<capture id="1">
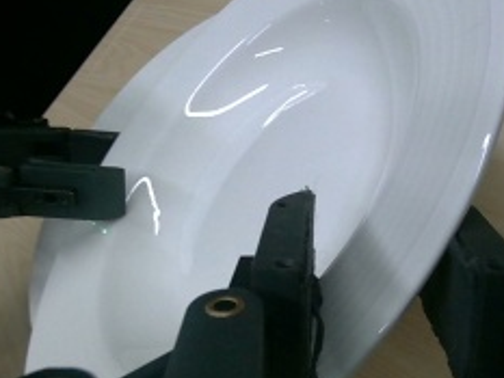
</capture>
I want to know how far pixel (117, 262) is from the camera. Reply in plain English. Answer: The camera sees pixel (117, 262) at a depth of 0.208 m.
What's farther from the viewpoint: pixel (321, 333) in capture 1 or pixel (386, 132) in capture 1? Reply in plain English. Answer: For pixel (321, 333) in capture 1 versus pixel (386, 132) in capture 1, the deeper object is pixel (386, 132) in capture 1.
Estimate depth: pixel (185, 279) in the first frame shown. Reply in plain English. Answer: The camera sees pixel (185, 279) in the first frame shown at a depth of 0.196 m.
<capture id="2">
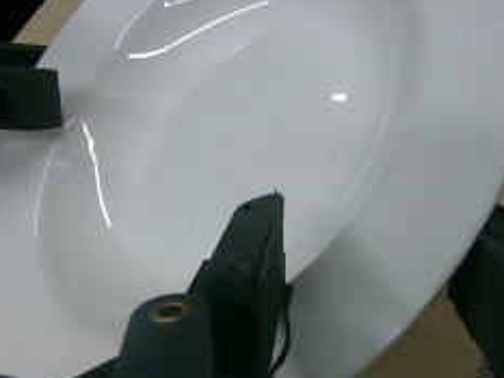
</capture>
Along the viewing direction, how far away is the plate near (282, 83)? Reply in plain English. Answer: In this image, the depth of the plate near (282, 83) is roughly 0.168 m.
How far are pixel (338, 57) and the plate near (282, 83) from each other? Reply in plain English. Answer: Straight-line distance, pixel (338, 57) to the plate near (282, 83): 0.024 m.
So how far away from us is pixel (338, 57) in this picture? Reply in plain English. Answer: The z-distance from the camera to pixel (338, 57) is 0.152 m.
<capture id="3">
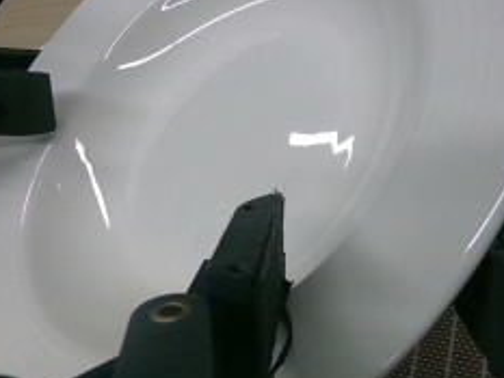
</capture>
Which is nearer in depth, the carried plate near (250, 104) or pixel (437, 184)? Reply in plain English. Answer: The nearer to the camera, of the carried plate near (250, 104) and pixel (437, 184), is pixel (437, 184).
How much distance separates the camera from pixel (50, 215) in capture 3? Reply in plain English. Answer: The camera is separated from pixel (50, 215) in capture 3 by 0.189 m.
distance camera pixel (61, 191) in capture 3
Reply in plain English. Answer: In camera coordinates, pixel (61, 191) in capture 3 has a depth of 0.194 m.
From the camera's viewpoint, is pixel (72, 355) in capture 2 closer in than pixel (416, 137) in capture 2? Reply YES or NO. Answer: NO
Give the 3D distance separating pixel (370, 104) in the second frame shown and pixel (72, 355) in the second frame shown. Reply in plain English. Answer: The segment joining pixel (370, 104) in the second frame shown and pixel (72, 355) in the second frame shown has a length of 0.108 m.
